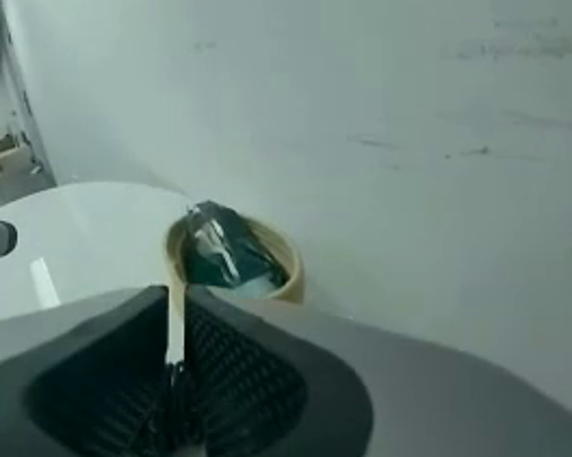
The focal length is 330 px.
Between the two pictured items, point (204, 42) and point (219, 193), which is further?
point (219, 193)

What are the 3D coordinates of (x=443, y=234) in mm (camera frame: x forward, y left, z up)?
(358, -166, -12)

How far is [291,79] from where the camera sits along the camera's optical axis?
1.251ft

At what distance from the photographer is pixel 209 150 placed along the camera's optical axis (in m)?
0.580

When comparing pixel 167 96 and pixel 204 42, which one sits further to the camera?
pixel 167 96

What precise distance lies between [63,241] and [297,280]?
1.873ft

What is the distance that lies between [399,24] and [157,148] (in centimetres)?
62.5

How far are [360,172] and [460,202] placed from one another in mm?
113

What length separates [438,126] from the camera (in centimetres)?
30.3

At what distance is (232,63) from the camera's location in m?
0.429

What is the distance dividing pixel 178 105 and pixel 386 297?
0.485 m

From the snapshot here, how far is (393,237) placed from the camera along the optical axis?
40.2cm

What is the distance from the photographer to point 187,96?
543 mm

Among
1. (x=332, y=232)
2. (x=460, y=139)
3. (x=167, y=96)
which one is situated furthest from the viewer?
(x=167, y=96)

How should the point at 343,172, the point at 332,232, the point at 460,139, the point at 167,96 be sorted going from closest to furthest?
the point at 460,139, the point at 343,172, the point at 332,232, the point at 167,96

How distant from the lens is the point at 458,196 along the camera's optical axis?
12.82 inches

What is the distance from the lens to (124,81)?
0.695 metres

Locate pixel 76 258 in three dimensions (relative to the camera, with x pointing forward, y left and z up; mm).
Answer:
(582, 409, -82)

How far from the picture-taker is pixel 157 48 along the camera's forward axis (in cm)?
53.1

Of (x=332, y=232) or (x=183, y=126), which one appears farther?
(x=183, y=126)

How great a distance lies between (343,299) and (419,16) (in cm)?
38.8

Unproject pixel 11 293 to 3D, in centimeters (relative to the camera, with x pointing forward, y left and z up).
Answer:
(50.3, 50.7, -16.1)

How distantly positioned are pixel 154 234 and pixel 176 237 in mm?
220
